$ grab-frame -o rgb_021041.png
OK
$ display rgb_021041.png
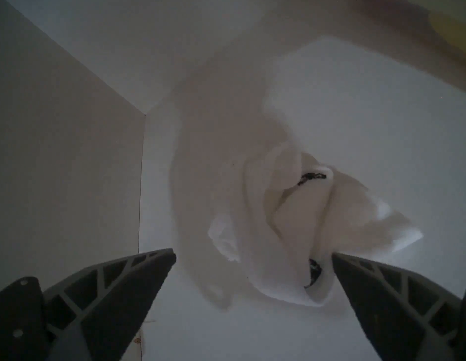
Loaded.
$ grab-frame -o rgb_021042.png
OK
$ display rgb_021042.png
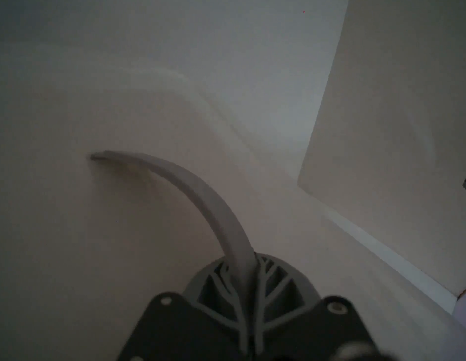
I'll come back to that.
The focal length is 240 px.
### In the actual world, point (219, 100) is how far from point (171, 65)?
4.2 inches

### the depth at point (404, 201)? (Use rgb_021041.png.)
5.3 inches

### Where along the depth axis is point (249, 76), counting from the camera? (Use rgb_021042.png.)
17.4 inches

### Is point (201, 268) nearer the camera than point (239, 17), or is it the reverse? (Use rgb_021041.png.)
Point (201, 268)

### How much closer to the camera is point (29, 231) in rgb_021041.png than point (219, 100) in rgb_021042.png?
9.3 inches

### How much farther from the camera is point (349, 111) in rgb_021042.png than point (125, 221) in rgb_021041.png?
10.6 inches

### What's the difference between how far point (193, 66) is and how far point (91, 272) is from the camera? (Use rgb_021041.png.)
13.4 inches

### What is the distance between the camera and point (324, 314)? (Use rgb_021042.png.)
2.8 inches

